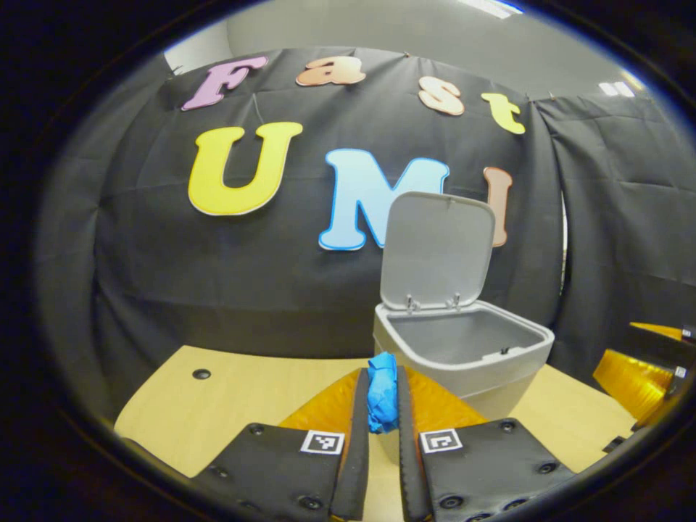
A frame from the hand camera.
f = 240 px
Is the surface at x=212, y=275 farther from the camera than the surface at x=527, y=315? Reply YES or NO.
NO

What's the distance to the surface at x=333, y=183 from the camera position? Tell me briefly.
Estimated at 0.629 m.

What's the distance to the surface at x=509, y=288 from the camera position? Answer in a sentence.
The depth is 0.749 m.

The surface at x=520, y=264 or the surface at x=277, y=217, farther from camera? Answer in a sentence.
The surface at x=520, y=264 is the farther one.

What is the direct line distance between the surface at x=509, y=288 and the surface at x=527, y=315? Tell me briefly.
Roughly 0.156 m in a straight line.

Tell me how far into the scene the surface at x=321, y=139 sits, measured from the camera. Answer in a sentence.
The depth is 0.604 m.

